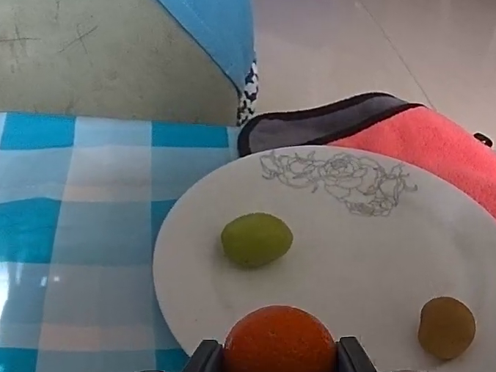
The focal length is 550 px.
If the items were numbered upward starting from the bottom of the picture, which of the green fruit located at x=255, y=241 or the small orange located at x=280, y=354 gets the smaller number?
the small orange

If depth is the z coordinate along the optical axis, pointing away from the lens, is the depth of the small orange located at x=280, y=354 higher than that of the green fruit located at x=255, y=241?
no

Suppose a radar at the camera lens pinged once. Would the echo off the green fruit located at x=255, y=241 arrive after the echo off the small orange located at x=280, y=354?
yes

